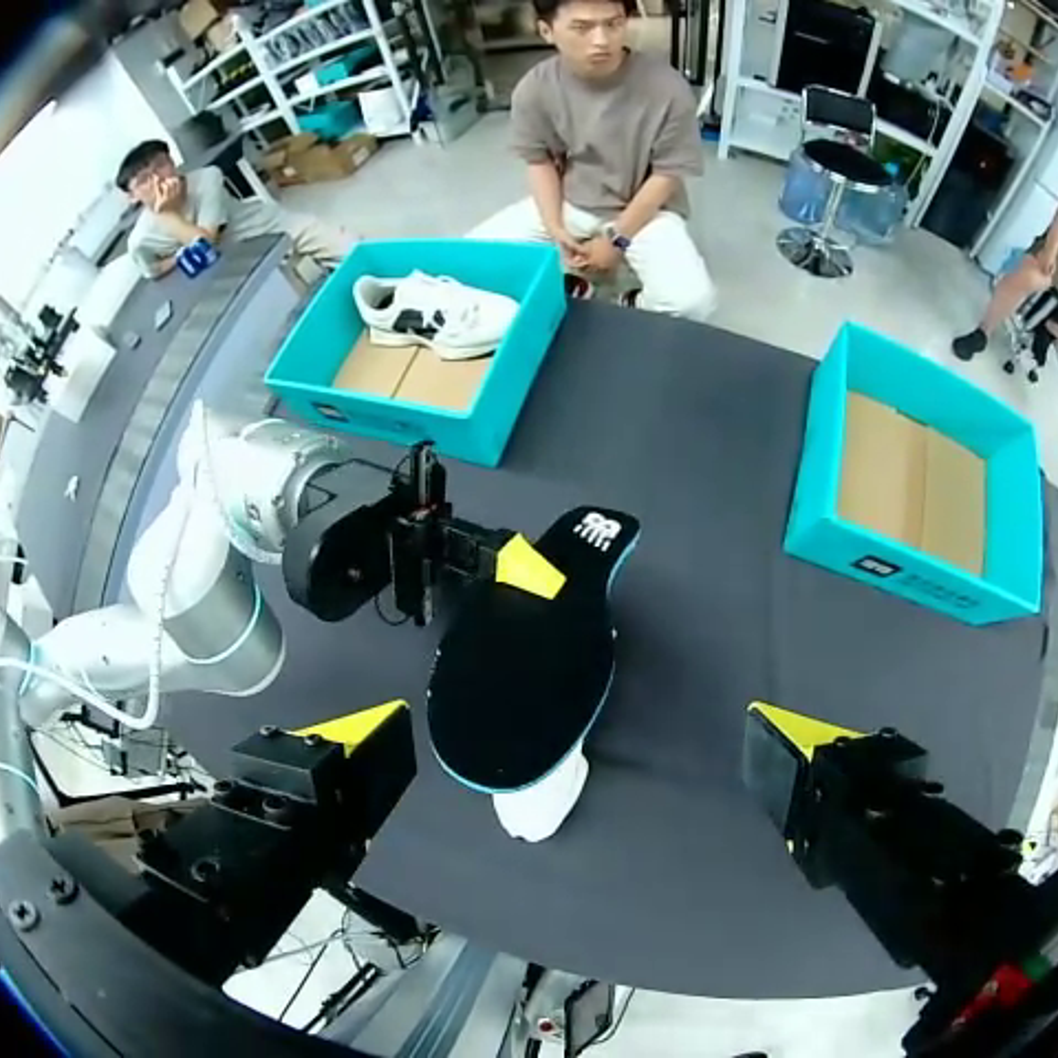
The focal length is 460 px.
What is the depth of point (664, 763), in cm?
51.2
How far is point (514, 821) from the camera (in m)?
0.46
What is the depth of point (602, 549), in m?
0.32
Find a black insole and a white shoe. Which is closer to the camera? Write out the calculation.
Black insole: at (519, 682), depth: about 20.8 cm
White shoe: at (441, 314), depth: about 60.7 cm
Comparison: 20.8 < 60.7
Closer: black insole
